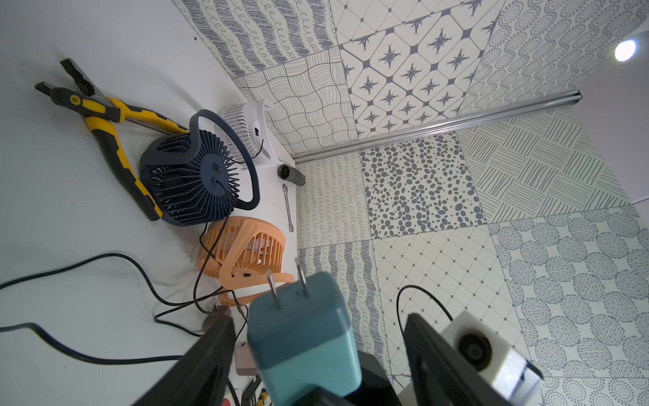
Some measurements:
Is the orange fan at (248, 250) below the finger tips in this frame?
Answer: No.
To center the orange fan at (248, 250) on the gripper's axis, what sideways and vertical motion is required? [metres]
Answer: It's 0.11 metres left and 0.13 metres down.
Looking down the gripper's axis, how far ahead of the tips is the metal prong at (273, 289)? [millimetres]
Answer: The metal prong at (273, 289): 10 millimetres.
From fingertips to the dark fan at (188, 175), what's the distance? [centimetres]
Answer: About 27 centimetres from the dark fan at (188, 175).
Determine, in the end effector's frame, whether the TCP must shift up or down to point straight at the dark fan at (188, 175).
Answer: Shift down.
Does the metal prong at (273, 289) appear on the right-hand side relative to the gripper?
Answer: No
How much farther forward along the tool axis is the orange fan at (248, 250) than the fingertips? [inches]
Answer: Around 8 inches forward.
